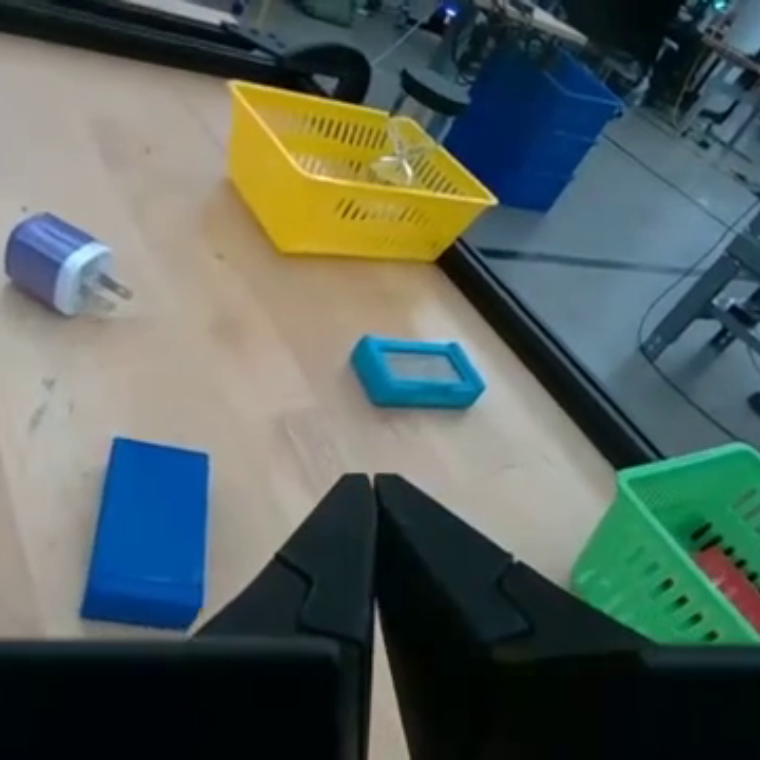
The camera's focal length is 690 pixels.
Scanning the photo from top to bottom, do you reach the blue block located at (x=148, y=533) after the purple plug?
Yes
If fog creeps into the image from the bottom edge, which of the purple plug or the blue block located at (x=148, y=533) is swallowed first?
The blue block
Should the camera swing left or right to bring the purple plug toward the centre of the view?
Left
